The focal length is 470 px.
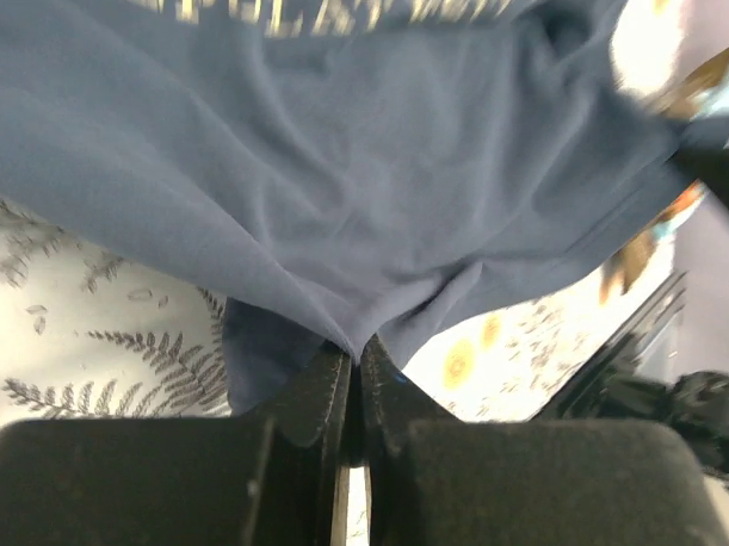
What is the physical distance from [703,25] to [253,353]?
0.68 m

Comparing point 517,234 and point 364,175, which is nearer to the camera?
point 364,175

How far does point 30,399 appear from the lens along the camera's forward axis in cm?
15.7

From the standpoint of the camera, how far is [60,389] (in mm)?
162

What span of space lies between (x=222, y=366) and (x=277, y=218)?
0.07 meters

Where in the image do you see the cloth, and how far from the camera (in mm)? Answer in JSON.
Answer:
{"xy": [381, 192], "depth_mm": 231}

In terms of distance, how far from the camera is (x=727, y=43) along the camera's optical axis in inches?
22.05

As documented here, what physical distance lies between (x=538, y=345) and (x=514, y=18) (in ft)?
0.85

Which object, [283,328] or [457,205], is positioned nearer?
[283,328]

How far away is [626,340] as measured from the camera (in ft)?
1.83

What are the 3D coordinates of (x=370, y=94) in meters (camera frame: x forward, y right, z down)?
(0.219, 0.003, -0.083)

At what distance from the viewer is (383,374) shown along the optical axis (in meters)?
0.10

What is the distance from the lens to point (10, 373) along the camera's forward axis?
15.2 cm

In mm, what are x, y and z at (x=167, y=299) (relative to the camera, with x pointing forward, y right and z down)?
(184, -78, 11)

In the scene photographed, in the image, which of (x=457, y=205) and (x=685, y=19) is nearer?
(x=457, y=205)

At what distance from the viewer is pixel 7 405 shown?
6.00 inches

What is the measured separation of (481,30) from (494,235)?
118 mm

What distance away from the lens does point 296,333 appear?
0.564 ft
